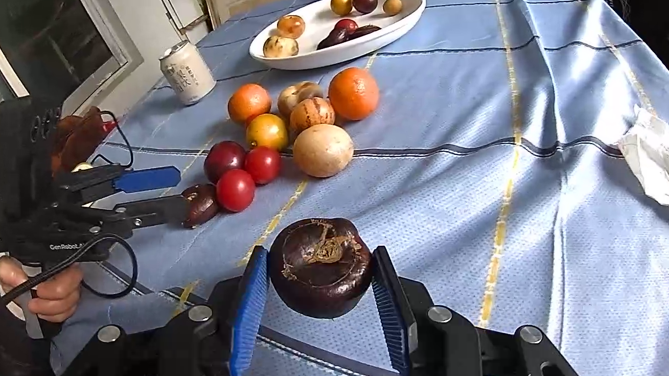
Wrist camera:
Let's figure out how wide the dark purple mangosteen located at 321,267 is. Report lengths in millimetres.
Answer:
37 millimetres
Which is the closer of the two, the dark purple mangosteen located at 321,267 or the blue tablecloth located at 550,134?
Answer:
the dark purple mangosteen
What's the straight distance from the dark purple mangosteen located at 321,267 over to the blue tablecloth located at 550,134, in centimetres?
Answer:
19.1 centimetres
